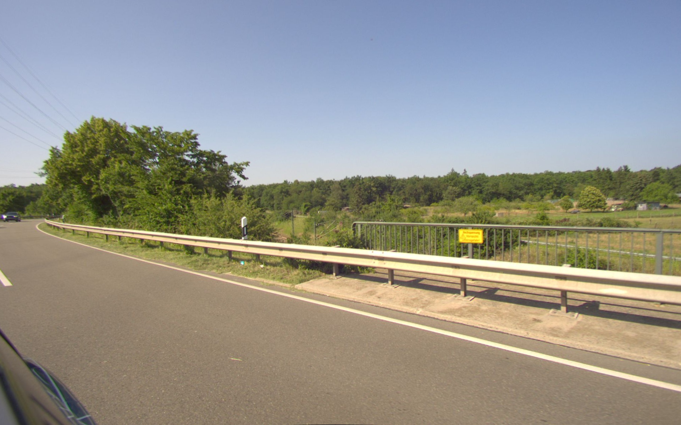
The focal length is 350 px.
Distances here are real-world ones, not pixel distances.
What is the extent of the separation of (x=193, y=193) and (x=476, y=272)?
39978 mm

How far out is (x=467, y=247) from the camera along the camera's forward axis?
51.4 metres

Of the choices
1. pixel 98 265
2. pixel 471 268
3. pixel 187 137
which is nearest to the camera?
pixel 98 265

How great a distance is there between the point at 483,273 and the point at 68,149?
158 feet

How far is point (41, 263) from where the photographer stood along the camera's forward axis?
1033 centimetres

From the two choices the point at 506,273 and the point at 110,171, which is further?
the point at 506,273

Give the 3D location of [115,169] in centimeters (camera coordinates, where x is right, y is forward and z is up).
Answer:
(-1693, 2727, 317)

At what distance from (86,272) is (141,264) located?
162 centimetres

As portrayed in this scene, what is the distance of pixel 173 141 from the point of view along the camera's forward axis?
23805 mm

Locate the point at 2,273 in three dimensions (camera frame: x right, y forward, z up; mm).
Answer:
(-8121, 8630, -1477)

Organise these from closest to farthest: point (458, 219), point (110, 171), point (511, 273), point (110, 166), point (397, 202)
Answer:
point (110, 171)
point (110, 166)
point (511, 273)
point (458, 219)
point (397, 202)

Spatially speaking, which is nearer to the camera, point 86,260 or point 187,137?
point 86,260

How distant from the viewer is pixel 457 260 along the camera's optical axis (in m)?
5.57

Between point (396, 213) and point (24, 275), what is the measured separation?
68538mm

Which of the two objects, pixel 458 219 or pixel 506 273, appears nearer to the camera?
pixel 506 273

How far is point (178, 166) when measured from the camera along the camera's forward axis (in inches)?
918

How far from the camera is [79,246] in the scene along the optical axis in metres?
15.6

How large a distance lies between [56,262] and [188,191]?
12.0 meters

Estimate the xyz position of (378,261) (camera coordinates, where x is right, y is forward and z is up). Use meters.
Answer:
(8.27, 67.96, -9.30)

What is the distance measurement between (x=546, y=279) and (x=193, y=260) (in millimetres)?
41810

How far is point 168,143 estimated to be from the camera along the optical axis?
76.6ft

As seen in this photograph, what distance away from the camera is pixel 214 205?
1723 centimetres

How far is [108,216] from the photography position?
3010 centimetres
